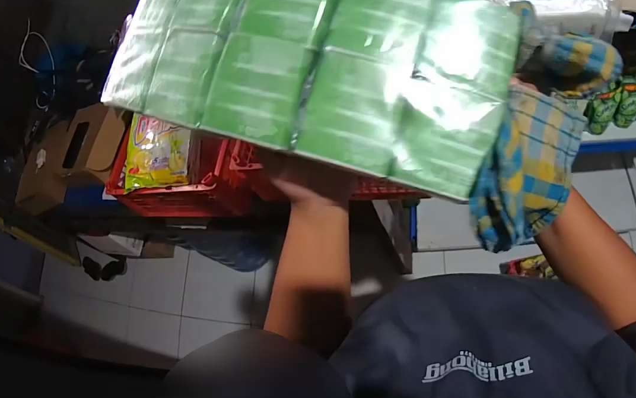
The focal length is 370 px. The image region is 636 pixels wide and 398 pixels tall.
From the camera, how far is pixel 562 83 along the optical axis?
8.89 inches

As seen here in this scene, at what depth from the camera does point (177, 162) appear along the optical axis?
0.701 m

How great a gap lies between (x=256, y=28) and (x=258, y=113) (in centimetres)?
6.6

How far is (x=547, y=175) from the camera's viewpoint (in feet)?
0.795

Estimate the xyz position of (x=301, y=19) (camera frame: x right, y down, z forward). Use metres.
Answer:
(-0.016, -0.128, 0.241)

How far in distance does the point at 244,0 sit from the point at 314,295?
0.918 feet

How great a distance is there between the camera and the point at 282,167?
331mm

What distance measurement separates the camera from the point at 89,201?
110.0 centimetres

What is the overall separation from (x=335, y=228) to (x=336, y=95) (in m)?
0.151

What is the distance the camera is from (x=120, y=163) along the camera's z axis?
791 mm

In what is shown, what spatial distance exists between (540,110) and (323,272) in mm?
249

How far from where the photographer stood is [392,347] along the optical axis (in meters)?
0.278

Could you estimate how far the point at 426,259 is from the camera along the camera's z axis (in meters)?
1.304

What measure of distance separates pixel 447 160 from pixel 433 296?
13.8 cm

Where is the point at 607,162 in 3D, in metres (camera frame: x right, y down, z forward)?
(1.056, -0.121, 1.026)

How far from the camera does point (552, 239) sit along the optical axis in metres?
0.276

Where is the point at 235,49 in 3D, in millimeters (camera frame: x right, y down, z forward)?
(-66, -110, 254)

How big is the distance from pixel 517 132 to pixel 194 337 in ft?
5.161
